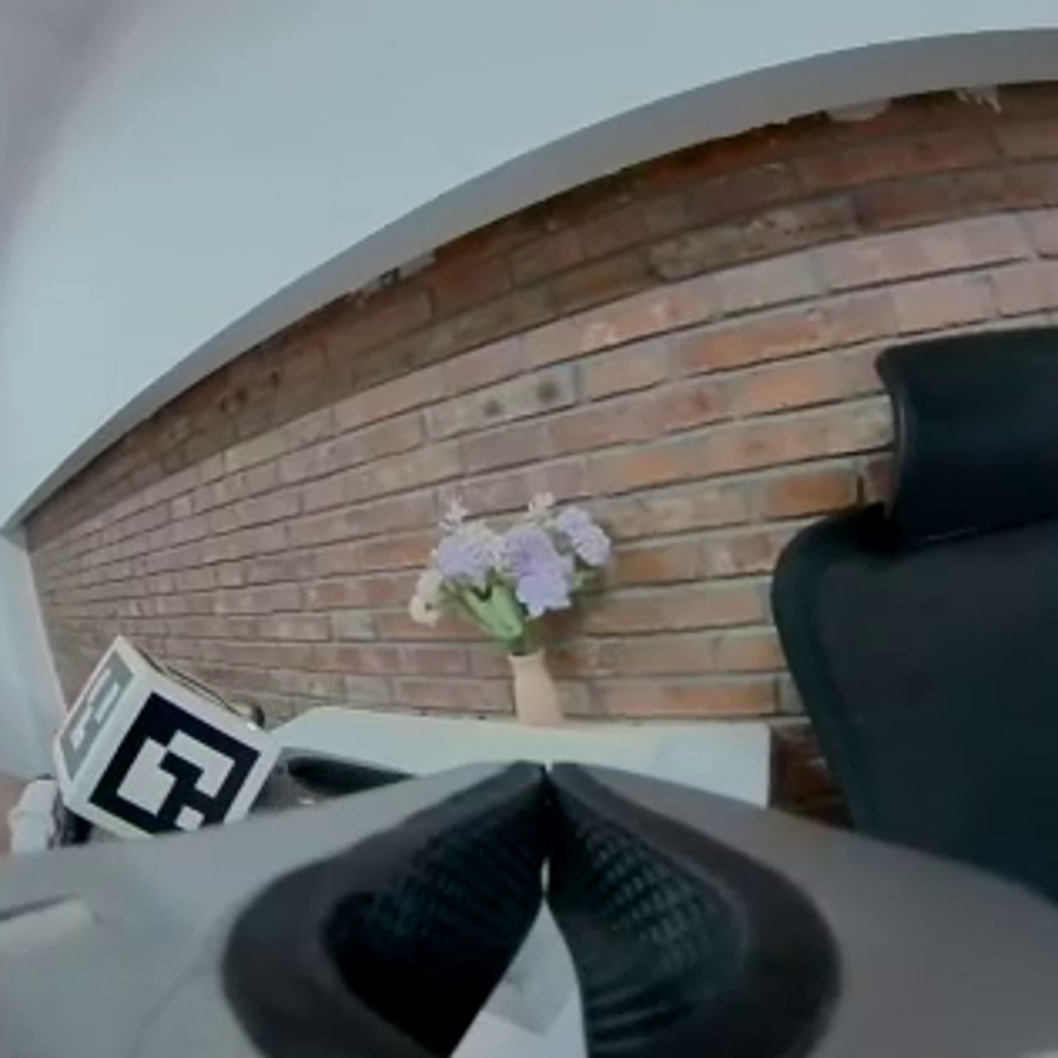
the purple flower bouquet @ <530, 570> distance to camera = 0.531 m
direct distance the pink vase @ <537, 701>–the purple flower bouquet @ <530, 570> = 0.201 m
